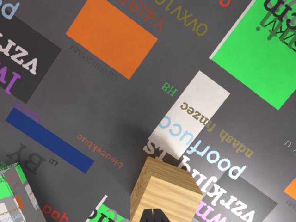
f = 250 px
the depth at the cube @ (165, 192)? Roughly is fine.
18 cm.
What is the true 3D distance from the cube @ (165, 192) to pixel (118, 110)? Roughly is fine.
7 cm.
Check: pixel (167, 116) nearer than 50 cm to camera? Yes or no?
Yes.
